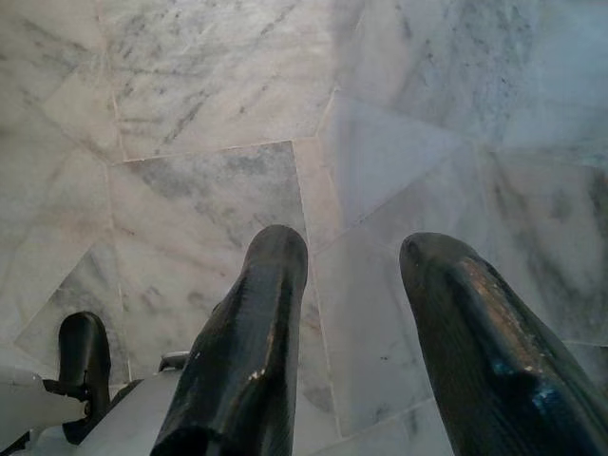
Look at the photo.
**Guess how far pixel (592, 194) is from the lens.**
Estimated at 0.700 metres.

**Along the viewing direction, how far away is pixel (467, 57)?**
Maybe 0.693 metres.

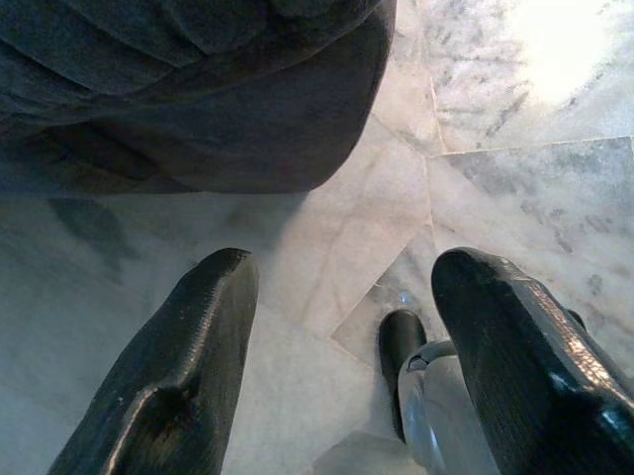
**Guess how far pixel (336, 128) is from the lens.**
Estimated at 0.314 metres.

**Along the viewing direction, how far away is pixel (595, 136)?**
Maybe 0.631 metres.

